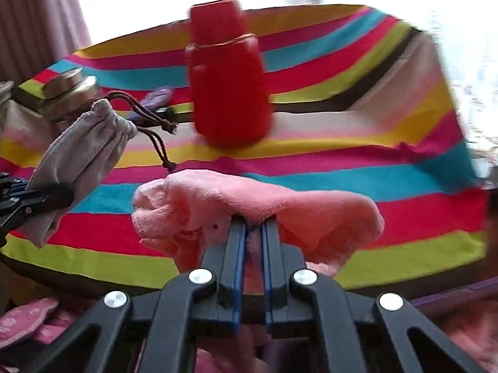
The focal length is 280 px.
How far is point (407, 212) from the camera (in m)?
0.300
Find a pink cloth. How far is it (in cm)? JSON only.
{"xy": [260, 211], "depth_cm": 11.2}
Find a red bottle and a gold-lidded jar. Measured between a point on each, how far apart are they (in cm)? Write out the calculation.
Red bottle: pixel (228, 79), depth ≈ 38.9 cm
Gold-lidded jar: pixel (69, 93), depth ≈ 40.5 cm
Gap in the image plane ≈ 28.7 cm
Depth gap = 40.5 − 38.9 = 1.6 cm
Total distance = √(gap in the image plane² + depth gap²) = √(28.7² + 1.6²) = 28.7 cm
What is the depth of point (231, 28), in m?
0.379
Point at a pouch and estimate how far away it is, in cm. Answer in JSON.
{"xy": [87, 156], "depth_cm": 18.5}
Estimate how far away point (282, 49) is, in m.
0.609
